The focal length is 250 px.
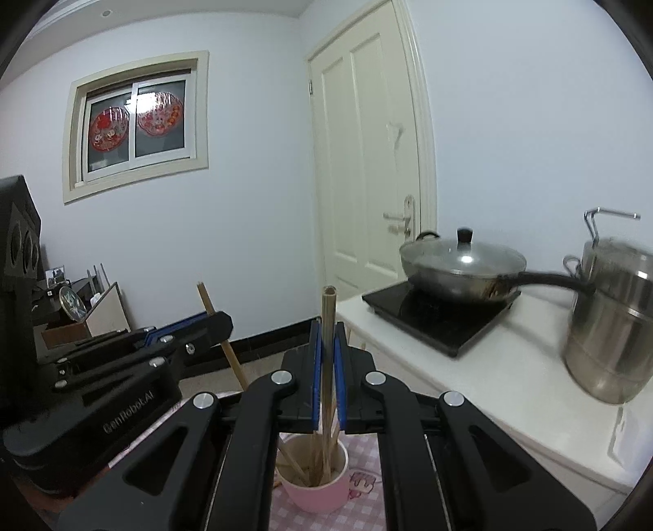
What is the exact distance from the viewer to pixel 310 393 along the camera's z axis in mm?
74

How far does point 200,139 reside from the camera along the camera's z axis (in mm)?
1242

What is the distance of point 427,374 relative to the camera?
374 mm

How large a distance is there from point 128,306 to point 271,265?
1015mm

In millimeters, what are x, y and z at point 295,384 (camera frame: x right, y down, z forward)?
(-10, 39, 76)

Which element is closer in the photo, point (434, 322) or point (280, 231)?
point (434, 322)

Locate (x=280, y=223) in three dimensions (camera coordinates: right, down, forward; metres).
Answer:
(-0.295, -0.276, 1.607)

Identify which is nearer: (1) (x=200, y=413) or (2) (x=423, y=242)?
(1) (x=200, y=413)

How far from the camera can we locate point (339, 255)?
1.53 m

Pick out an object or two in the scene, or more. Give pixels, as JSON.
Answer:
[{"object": "pink cup", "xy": [316, 490]}]

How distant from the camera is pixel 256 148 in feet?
4.64

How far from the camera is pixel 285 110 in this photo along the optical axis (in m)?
1.42

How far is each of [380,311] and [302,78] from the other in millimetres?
1676

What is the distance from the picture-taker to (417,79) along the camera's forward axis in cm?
71.0

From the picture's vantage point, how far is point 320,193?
1.58m

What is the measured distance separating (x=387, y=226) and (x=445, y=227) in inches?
12.65

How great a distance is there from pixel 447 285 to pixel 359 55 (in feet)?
3.92

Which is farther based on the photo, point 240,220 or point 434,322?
point 240,220
